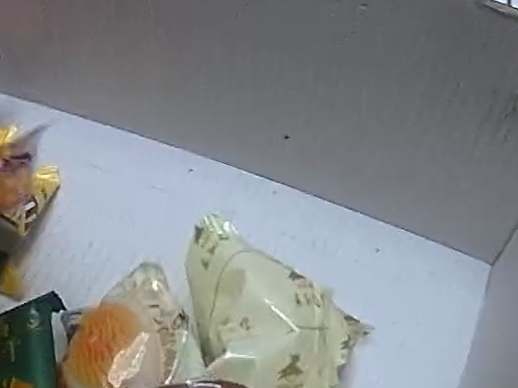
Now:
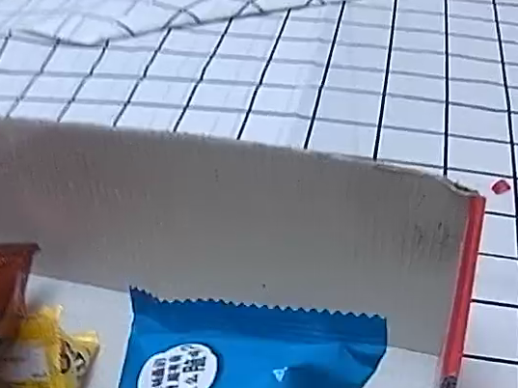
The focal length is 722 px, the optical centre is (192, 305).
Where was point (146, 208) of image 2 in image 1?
[146, 14]
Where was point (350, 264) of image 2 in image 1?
[410, 128]
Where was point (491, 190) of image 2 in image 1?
out of view
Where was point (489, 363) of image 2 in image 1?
out of view
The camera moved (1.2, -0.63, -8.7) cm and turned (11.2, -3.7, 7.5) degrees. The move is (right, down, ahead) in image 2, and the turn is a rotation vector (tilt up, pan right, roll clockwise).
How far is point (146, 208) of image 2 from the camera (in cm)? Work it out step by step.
In image 1: (146, 14)
Lens distortion: too large to triangulate
Depth ≈ 34.7 cm
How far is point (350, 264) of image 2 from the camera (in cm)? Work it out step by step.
In image 1: (410, 128)
Lens distortion: too large to triangulate
Depth ≈ 32.4 cm
